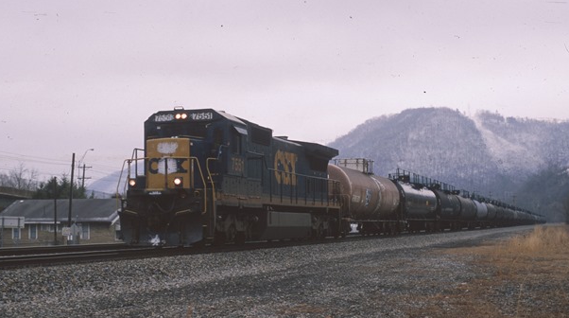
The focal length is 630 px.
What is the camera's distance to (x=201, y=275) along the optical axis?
495 inches

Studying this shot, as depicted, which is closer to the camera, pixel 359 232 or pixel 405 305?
pixel 405 305

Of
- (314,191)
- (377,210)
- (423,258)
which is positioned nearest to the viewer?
(423,258)

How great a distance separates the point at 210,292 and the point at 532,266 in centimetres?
829

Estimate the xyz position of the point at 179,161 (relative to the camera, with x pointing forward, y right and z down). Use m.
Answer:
(17.66, -2.96, 0.07)

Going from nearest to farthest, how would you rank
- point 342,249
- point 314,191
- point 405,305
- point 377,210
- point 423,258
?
1. point 405,305
2. point 423,258
3. point 342,249
4. point 314,191
5. point 377,210

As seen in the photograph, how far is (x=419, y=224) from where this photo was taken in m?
42.1

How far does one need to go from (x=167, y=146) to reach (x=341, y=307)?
10.5 m

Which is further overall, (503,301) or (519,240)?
(519,240)

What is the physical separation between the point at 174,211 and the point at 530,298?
10.1m

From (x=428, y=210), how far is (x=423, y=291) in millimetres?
33275

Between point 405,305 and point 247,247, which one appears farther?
point 247,247

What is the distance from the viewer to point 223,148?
18526 millimetres

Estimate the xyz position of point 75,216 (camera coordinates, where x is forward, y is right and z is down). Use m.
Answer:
(60.19, -20.09, 5.49)

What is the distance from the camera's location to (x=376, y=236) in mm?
32663

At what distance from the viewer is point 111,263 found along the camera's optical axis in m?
12.9

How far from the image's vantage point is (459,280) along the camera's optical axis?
11.5 m

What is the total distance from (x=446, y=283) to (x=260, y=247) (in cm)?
880

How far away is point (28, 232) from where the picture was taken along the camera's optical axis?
60.3 m

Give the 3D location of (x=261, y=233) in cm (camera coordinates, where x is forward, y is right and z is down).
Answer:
(2031, -75, 239)

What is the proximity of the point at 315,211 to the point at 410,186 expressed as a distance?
55.3 feet

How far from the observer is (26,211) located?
65.0 metres

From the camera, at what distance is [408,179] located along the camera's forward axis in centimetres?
4431
